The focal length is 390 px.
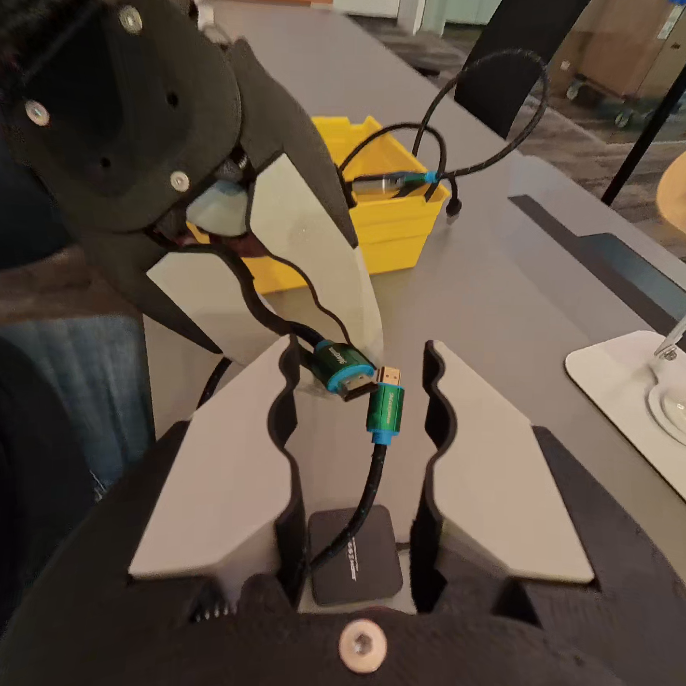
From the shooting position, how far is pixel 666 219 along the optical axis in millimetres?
331

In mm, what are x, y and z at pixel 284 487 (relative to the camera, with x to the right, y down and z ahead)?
(-11, 29, 74)

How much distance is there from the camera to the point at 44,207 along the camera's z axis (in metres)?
0.233

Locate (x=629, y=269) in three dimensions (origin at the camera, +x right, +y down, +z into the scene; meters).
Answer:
(0.424, -0.106, 0.565)

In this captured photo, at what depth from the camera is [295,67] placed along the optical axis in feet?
3.404

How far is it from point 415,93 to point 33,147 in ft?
3.529

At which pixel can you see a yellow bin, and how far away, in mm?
(392, 221), 435 mm

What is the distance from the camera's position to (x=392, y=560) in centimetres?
25.6

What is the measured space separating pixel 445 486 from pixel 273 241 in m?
0.112

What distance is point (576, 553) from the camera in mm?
60

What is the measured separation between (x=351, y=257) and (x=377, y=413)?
0.206 ft

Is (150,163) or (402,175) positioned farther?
(402,175)

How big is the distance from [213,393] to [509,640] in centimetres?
31.0

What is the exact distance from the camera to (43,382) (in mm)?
327

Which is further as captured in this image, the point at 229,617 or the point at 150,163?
the point at 150,163

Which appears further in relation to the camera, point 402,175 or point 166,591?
point 402,175

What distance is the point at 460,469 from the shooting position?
3.03 inches

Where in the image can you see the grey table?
[524,317]

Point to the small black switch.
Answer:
(354, 555)

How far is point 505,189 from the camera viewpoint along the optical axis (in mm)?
700
